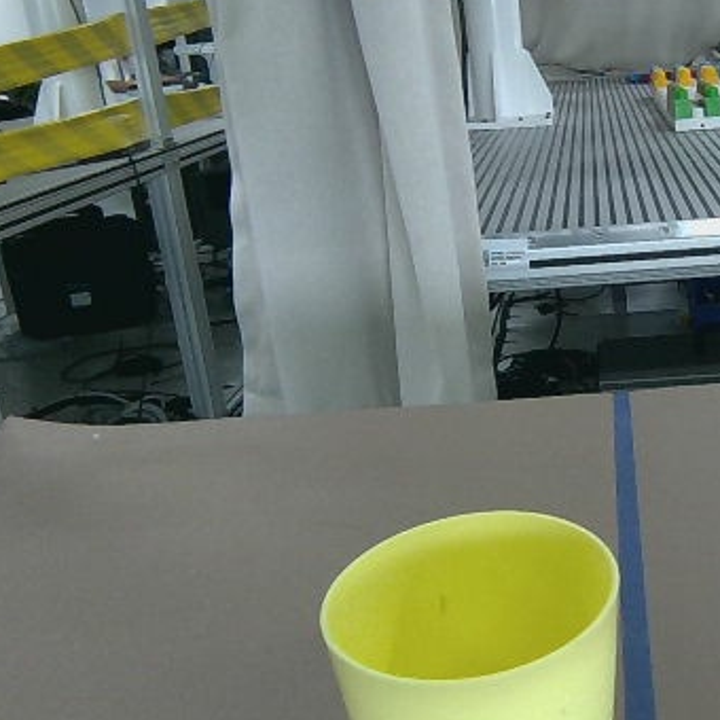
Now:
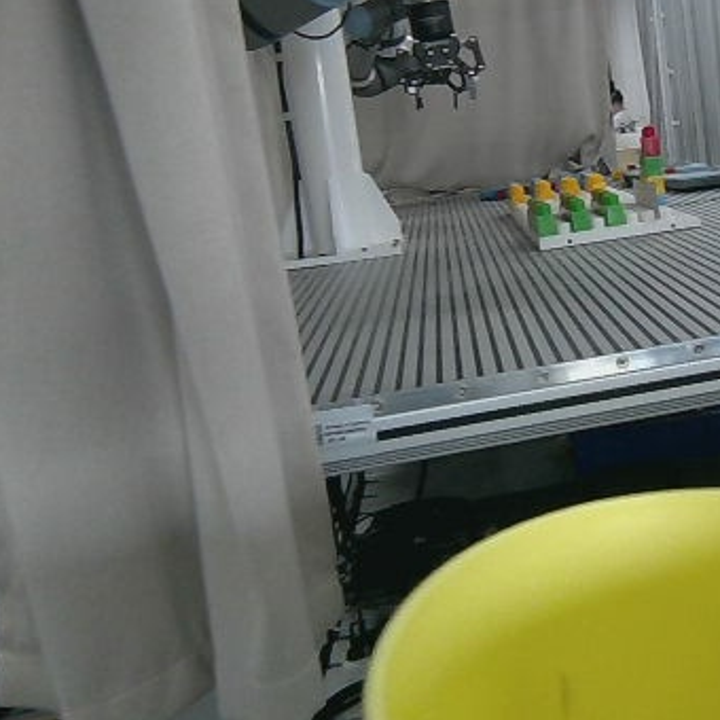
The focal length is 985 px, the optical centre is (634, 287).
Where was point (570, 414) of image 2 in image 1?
[684, 263]
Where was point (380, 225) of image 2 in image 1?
[534, 98]
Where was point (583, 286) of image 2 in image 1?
[707, 164]
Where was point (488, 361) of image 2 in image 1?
[621, 215]
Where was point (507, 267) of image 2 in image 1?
[643, 143]
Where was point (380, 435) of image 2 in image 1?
[531, 263]
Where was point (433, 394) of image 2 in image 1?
[574, 236]
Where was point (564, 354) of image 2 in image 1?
[683, 215]
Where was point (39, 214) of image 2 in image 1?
[291, 67]
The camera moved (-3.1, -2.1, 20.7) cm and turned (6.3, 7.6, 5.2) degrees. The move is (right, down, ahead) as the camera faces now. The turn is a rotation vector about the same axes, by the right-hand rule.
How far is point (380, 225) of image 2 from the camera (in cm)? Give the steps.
Match in image 1: (534, 98)
Lens distortion: small
With the camera's turn undone = (534, 98) rotated by (-6.3, -7.6, -5.2) degrees = (390, 221)
Parallax in x = 390 - 380 = 10 px
Pixels from centre = 390 - 634 = -244 px
Depth = (focal length * move right - pixels from centre * move ahead) / parallax = (985 * (-3.1) - (-244) * 20.7) / 10 = (-3053.5 - (-5050.8)) / 10 = 1997.3 / 10 = 199.7 cm
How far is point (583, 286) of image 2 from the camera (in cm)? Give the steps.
Match in image 1: (707, 164)
Lens distortion: small
With the camera's turn undone = (707, 164) rotated by (-6.3, -7.6, -5.2) degrees = (570, 273)
Parallax in x = 570 - 583 = -13 px
Pixels from centre = 570 - 634 = -64 px
Depth = (focal length * move right - pixels from centre * move ahead) / parallax = (985 * (-3.1) - (-64) * 20.7) / (-13) = (-3053.5 - (-1324.8)) / (-13) = -1728.7 / (-13) = 133.0 cm
